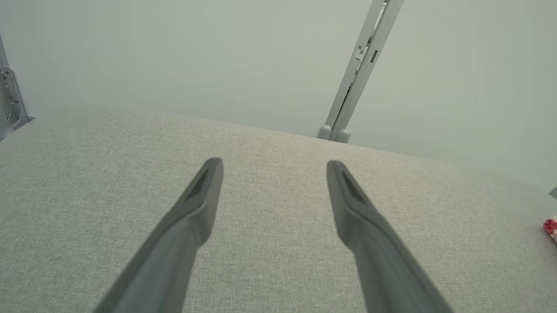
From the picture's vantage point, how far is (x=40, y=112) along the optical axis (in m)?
0.775

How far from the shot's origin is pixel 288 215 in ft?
1.021

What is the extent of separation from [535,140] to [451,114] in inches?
14.73

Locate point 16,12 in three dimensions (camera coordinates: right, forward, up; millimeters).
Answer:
(-686, 607, 379)

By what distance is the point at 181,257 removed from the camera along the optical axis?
0.068m

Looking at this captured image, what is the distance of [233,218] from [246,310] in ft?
0.317

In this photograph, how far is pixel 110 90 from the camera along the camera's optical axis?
75.3 centimetres

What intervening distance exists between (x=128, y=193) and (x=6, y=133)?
72.6 cm

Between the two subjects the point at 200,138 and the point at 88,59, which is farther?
the point at 88,59

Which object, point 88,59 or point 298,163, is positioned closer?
point 298,163

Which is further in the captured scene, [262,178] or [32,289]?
[262,178]

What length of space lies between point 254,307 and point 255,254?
50 millimetres

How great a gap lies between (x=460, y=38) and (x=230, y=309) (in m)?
0.880

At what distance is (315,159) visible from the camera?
432 millimetres

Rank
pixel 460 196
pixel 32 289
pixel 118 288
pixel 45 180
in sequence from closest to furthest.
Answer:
pixel 118 288 → pixel 32 289 → pixel 45 180 → pixel 460 196

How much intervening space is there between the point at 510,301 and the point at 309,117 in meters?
0.650

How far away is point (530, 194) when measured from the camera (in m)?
0.545

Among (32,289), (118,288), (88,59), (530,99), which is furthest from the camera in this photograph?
(530,99)

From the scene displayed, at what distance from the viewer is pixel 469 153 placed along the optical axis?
96.0 centimetres

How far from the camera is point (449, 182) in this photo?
0.485 meters

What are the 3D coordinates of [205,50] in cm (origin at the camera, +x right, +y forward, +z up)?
(-20.3, 70.4, 29.5)

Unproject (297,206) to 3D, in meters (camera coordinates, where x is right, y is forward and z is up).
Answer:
(0.024, 0.328, -0.062)

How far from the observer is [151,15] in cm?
64.1
